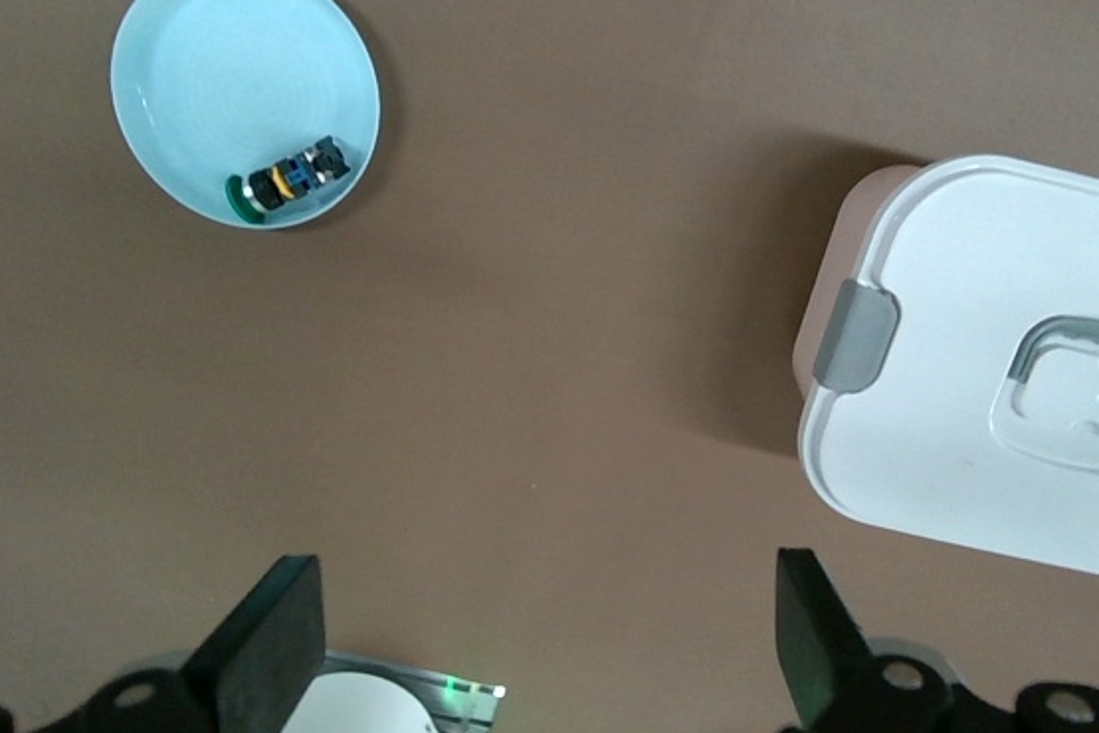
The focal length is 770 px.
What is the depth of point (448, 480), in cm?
63.6
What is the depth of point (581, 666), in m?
0.69
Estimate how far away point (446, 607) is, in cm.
67.3
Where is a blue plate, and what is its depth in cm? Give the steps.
Location: (242, 66)
Endpoints: (142, 161), (349, 23)
Size in the image = √((349 - 142)² + (161 - 23)²) = 249 px
Physical size ≈ 18.2 cm
Distance = focal length · physical size / size in the image = 770 · 18.2 / 249 = 56.3 cm
